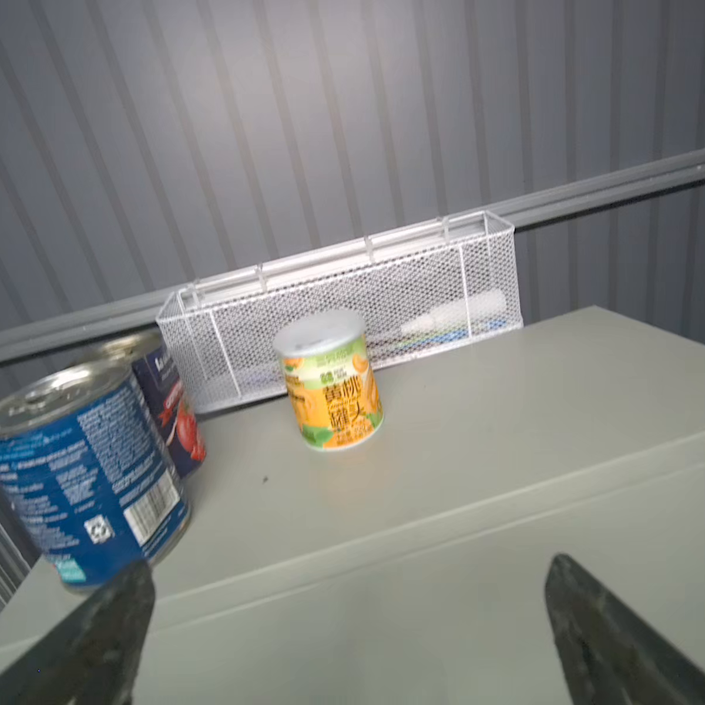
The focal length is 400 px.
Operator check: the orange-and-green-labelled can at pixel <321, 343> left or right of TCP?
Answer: left
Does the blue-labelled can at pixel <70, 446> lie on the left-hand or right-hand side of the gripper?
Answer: left
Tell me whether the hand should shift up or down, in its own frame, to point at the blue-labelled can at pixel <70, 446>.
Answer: down
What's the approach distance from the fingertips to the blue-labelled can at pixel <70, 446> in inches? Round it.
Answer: roughly 4 in
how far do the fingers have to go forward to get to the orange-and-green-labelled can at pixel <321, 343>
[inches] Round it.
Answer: roughly 8 in
